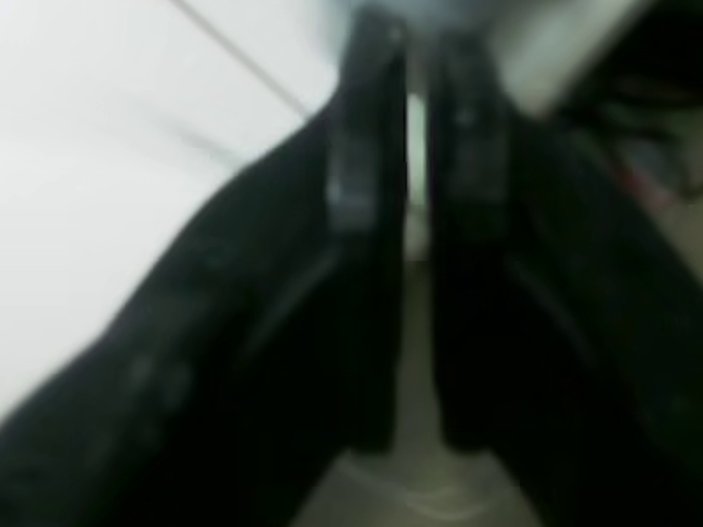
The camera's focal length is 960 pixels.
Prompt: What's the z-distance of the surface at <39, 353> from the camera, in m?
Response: Around 0.190 m.

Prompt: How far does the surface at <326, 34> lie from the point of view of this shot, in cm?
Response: Somewhere near 18.2 cm.

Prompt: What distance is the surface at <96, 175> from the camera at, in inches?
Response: I'd say 7.2 in.

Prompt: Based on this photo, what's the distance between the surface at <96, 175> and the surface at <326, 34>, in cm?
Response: Straight line: 5.1 cm.

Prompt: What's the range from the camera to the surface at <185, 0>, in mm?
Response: The depth is 176 mm.

